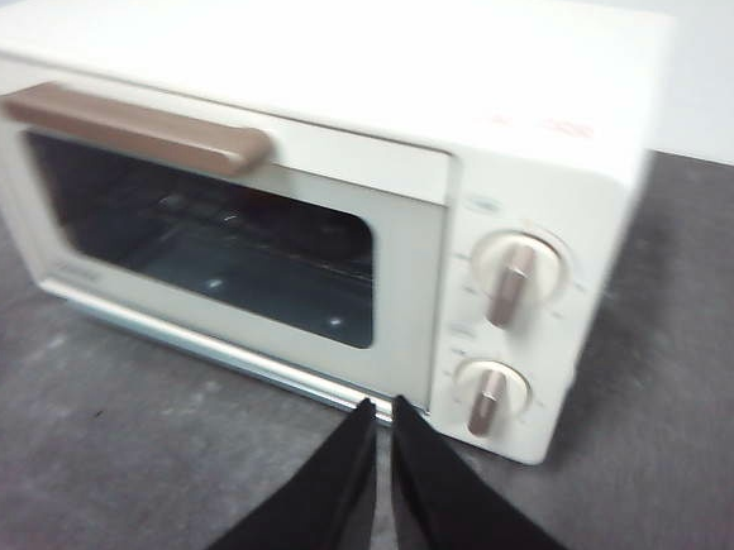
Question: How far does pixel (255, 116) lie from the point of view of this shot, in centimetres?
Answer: About 24.2 cm

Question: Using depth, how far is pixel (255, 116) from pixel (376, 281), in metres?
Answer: About 0.092 m

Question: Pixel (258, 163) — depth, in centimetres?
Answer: About 24.2 cm

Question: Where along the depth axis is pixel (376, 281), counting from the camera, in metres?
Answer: About 0.273 m

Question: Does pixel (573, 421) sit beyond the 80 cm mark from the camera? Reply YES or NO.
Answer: NO

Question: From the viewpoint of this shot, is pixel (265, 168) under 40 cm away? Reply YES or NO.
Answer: YES

